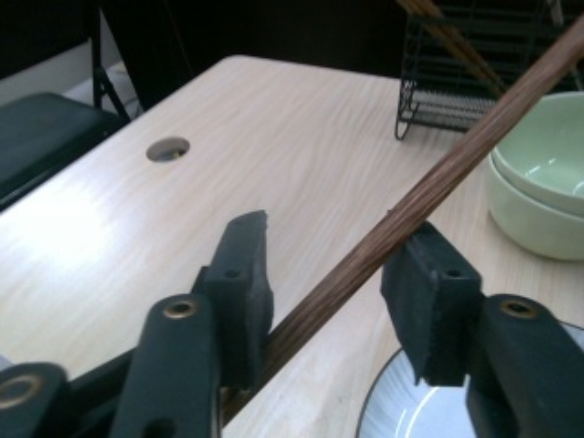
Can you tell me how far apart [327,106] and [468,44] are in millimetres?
180

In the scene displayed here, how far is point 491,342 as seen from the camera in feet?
0.21

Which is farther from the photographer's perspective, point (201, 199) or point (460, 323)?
point (201, 199)

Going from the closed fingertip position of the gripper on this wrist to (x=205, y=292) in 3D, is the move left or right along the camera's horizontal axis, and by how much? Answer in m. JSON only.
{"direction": "left", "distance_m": 0.025}

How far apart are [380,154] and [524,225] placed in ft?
0.56

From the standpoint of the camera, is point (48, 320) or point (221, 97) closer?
point (48, 320)

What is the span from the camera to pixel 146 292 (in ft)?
1.00

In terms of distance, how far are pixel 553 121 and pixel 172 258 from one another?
326 millimetres

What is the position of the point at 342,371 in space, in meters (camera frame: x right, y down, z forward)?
(0.032, 0.097, 0.252)

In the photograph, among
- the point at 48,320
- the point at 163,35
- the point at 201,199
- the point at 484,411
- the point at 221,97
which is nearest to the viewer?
the point at 484,411

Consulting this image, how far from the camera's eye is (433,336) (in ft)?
0.25

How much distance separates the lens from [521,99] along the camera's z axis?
0.301ft

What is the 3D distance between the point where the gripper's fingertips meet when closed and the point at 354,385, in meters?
0.17

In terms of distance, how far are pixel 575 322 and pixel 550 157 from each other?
133 millimetres

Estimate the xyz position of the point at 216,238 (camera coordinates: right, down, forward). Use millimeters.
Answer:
(-66, 17, 342)

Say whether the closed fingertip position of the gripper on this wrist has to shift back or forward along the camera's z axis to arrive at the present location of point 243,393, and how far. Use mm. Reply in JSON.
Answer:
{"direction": "back", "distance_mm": 35}

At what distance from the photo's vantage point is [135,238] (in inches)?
13.73

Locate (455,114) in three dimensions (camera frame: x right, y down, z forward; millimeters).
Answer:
(186, -120, 450)

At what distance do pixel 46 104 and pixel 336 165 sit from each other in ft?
3.23

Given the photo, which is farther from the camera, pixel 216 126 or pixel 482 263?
pixel 216 126

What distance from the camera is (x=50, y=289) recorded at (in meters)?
0.31

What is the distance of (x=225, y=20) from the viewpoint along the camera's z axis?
1317 millimetres

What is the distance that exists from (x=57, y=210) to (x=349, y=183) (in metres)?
0.29

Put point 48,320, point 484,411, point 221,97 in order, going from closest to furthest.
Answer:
point 484,411 → point 48,320 → point 221,97

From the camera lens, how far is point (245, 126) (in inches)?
18.53

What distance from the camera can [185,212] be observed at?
14.54 inches

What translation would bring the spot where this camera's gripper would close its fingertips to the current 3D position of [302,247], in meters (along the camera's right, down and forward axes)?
(-0.001, 0.016, 0.216)
